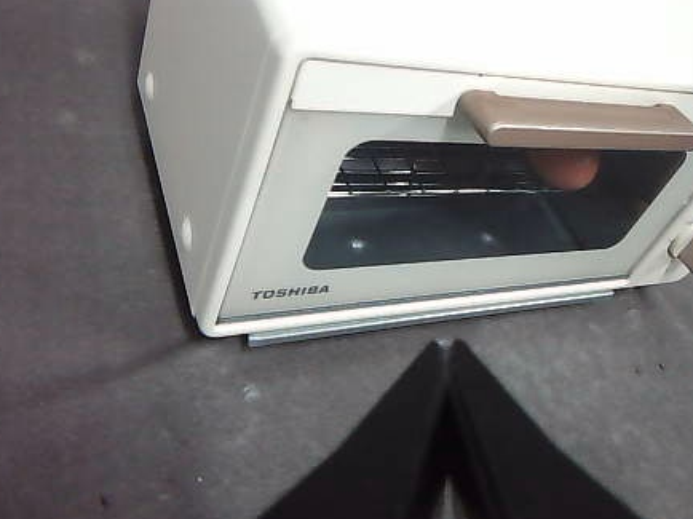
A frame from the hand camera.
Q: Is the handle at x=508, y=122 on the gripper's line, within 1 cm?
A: no
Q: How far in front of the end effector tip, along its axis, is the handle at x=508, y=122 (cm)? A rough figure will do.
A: 18
